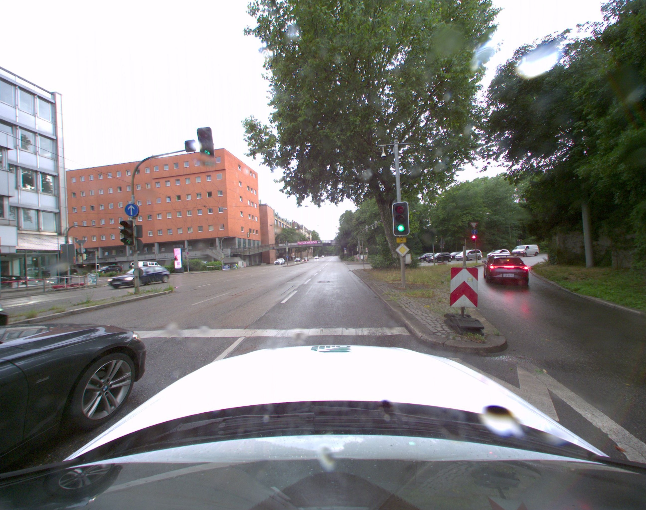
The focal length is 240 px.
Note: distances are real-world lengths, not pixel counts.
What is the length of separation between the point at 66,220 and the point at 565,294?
37861 mm

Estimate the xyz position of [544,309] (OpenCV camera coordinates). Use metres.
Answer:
(6.11, 1.56, 6.81)

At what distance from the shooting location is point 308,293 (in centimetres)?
984

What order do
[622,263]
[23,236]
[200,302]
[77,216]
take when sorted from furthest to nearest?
[77,216]
[23,236]
[622,263]
[200,302]

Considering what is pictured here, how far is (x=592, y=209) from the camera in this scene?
17.5 m

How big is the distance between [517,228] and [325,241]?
5252 cm

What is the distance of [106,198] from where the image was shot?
6192 centimetres

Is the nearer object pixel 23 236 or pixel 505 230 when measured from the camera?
pixel 23 236

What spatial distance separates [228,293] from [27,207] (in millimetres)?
24823

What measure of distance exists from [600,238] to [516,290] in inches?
509

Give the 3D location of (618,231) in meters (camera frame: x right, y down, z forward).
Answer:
(16.61, -1.25, 13.80)

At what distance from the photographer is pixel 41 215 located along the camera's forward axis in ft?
72.4

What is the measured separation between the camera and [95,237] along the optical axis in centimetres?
6231

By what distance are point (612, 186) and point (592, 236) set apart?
11040 mm

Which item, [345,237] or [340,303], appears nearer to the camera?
[340,303]

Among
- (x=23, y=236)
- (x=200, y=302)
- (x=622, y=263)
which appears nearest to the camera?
(x=200, y=302)

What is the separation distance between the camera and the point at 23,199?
21.0 m

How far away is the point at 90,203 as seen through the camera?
62.8 meters

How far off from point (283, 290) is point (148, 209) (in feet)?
216

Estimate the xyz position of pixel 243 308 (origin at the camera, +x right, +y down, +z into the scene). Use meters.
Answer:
(-2.57, 1.66, 7.34)

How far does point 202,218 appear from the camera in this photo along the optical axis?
188 feet

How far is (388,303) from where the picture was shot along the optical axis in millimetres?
7264

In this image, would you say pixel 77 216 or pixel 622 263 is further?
pixel 77 216
